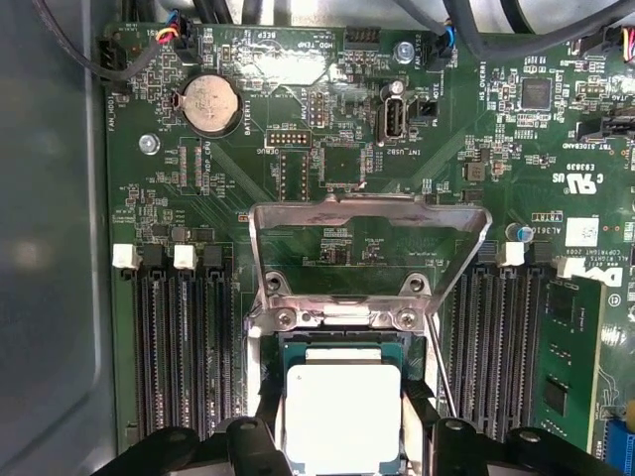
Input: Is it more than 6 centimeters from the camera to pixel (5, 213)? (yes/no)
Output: yes
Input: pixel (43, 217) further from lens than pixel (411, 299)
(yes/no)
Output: no
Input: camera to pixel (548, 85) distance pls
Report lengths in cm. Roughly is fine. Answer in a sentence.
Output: Its depth is about 15 centimeters.
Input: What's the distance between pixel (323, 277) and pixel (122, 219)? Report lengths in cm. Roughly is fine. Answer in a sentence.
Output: I'd say 8 centimeters.
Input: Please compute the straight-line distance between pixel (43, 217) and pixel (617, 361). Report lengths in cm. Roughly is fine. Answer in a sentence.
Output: My estimate is 22 centimeters.
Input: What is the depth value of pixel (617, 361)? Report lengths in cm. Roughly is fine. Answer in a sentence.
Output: I'd estimate 16 centimeters.
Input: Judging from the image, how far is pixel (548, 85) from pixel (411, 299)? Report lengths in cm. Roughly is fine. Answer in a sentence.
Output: That's roughly 10 centimeters.
